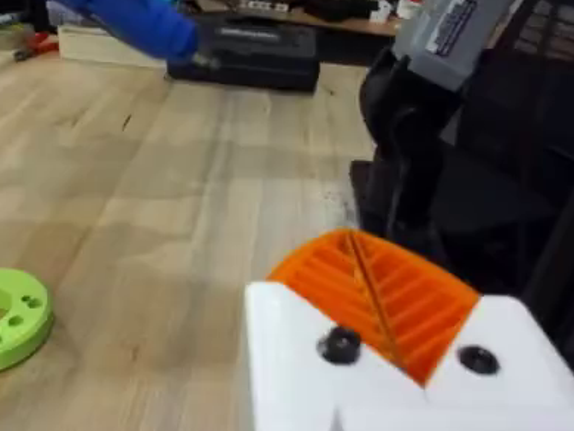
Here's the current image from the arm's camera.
From the camera, point (109, 354) is more distant than point (384, 394) by 24.3 cm.
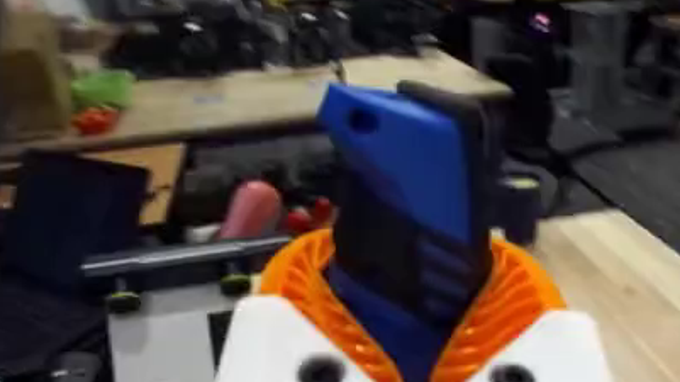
From the camera, point (14, 70) is more distant than point (504, 197) by 114.3 cm.
